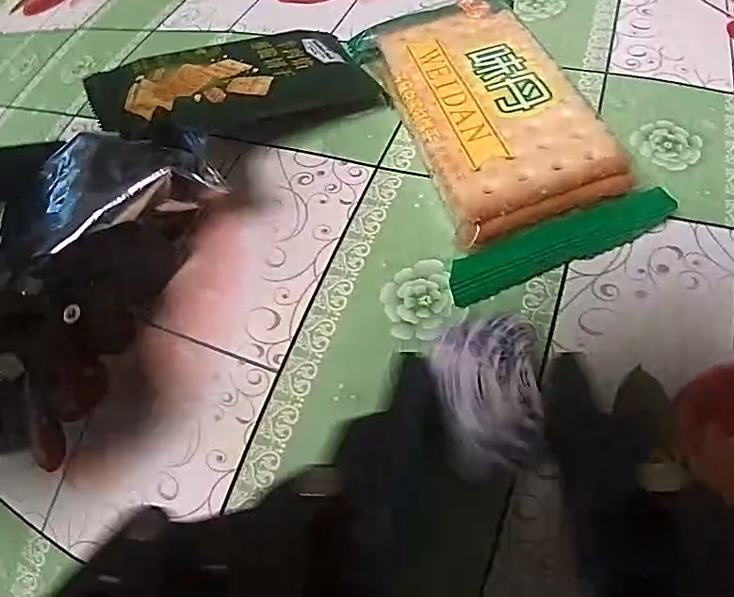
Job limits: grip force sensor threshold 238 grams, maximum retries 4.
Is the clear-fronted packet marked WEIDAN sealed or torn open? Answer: sealed
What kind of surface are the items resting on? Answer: a patterned tablecloth
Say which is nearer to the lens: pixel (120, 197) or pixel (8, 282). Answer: pixel (8, 282)
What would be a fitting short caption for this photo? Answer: Robot grippers among snack packets
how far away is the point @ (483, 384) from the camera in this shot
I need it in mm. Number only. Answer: 115
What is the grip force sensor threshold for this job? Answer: 238 grams
